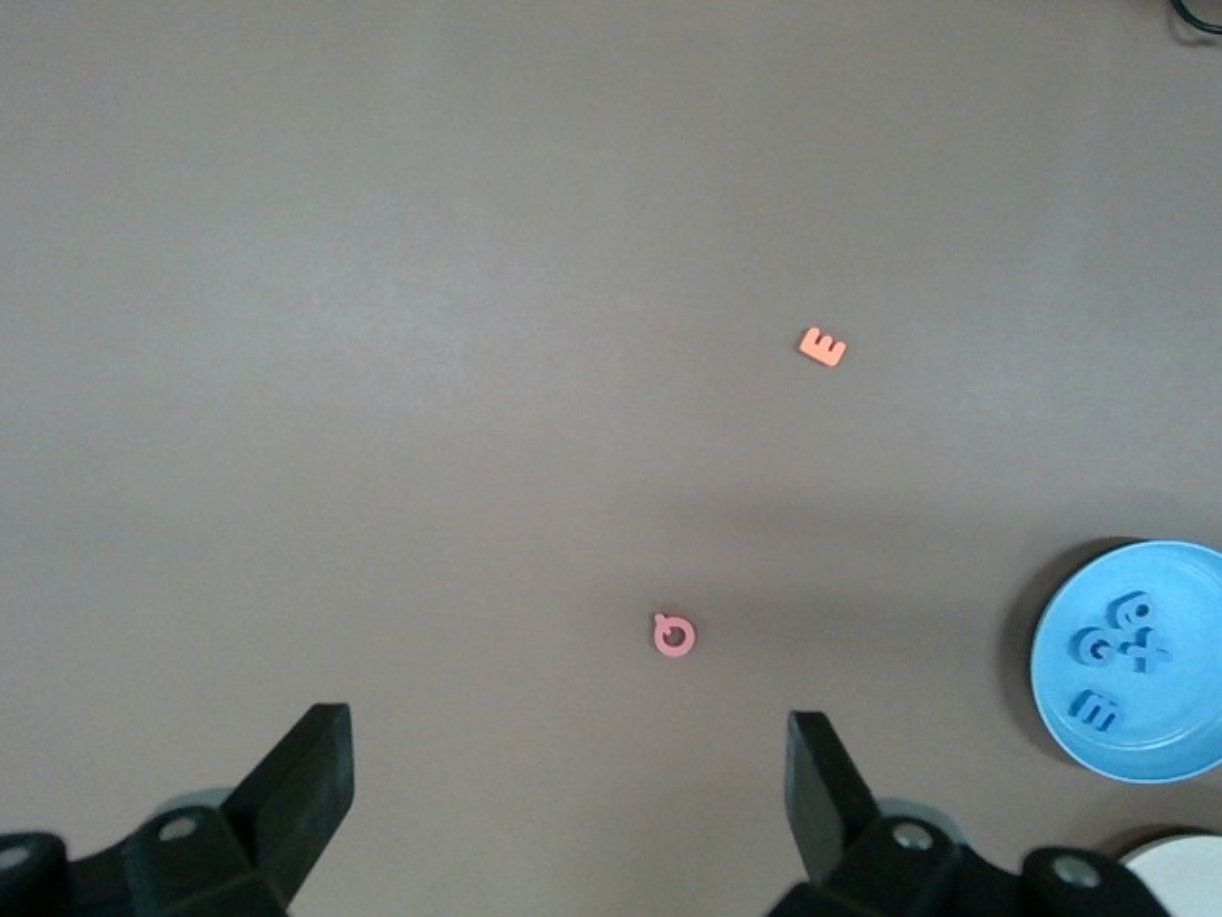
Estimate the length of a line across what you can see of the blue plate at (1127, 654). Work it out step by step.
Actual span ≈ 19.0 cm
Opposite edges: (1126, 547), (1126, 780)
Apparent span = 780 - 547 = 233 px
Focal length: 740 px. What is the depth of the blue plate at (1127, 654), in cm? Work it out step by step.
Distance from the camera = focal length × actual span / apparent span = 740 × 19.0 / 233 = 60.3 cm
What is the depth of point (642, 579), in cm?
60.1
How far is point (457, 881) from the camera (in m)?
0.624
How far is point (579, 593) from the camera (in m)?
0.602
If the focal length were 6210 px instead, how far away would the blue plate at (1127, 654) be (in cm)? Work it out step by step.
Distance from the camera = focal length × actual span / apparent span = 6210 × 19.0 / 233 = 506.4 cm
